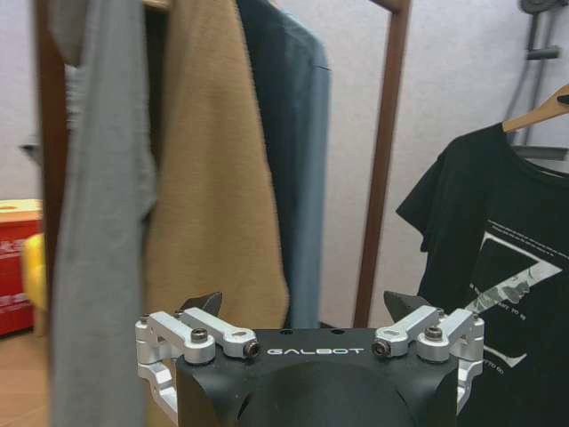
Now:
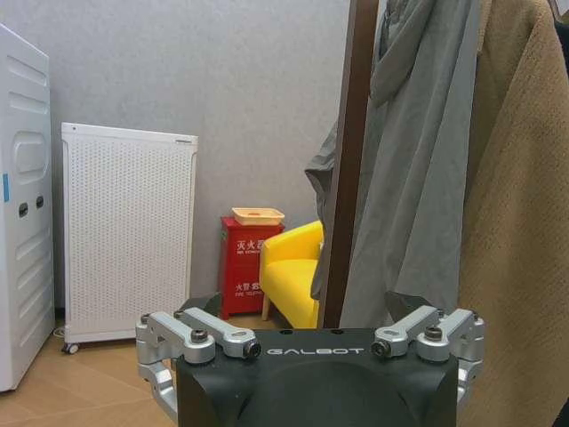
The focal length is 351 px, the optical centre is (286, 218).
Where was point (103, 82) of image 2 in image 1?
out of view
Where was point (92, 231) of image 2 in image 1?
out of view
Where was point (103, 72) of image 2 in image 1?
out of view
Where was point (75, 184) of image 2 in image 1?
out of view
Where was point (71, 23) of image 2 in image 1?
out of view
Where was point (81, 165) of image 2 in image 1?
out of view
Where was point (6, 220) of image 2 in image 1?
out of view
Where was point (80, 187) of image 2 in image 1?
out of view
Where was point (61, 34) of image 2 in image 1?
out of view
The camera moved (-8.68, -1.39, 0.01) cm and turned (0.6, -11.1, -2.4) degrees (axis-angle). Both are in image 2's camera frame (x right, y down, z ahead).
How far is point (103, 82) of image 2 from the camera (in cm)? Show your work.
Same point in image 1: out of view, so can't triangulate
Depth by eye ≈ 174.9 cm
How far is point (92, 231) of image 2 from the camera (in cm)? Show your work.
Same point in image 1: out of view, so can't triangulate
Depth by eye ≈ 138.9 cm
